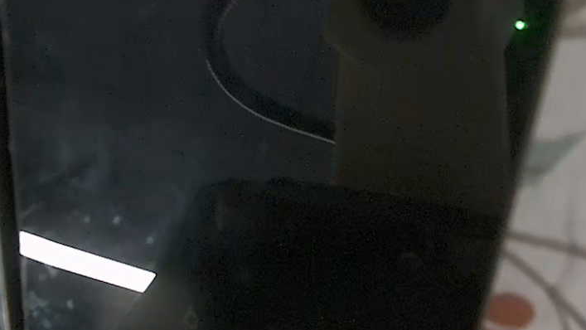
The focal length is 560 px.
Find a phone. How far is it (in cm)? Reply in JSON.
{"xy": [283, 10], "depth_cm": 6.8}
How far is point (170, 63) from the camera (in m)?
0.07
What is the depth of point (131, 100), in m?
0.08
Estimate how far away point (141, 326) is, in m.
0.09
